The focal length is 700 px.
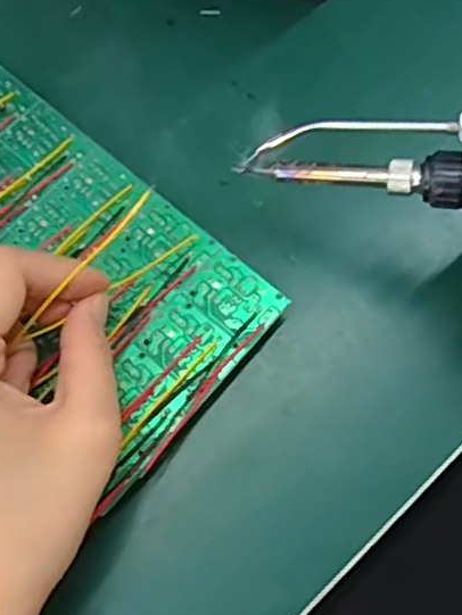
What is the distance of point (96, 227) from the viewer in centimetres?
27.8

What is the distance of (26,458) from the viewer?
20.0 cm

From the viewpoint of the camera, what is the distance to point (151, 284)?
0.891 ft

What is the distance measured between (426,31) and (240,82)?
93mm

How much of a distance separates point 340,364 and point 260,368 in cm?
3.1

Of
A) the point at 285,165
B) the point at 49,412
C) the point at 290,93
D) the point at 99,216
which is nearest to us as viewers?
the point at 49,412

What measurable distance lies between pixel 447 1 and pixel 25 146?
0.211 meters

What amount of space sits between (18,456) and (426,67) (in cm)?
24.2

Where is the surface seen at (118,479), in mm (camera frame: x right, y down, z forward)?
(-39, 58, 247)

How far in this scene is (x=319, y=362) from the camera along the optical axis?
275mm

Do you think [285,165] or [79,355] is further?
[285,165]

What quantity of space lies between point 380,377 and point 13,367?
0.447 feet

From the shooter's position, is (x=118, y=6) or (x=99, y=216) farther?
(x=118, y=6)

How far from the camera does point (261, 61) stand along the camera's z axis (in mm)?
318

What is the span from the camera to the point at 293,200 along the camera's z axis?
0.294m

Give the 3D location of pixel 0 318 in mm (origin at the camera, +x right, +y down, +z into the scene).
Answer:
(-68, 3, 206)

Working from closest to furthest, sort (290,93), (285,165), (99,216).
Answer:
1. (285,165)
2. (99,216)
3. (290,93)

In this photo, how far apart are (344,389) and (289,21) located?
0.176 metres

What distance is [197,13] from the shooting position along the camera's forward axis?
0.327 m

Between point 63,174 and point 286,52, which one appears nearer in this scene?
point 63,174

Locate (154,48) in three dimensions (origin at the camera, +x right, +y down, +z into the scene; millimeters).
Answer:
(-36, -122, 320)

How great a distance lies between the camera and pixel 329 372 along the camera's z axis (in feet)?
0.898

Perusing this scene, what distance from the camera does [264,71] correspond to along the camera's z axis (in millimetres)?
315
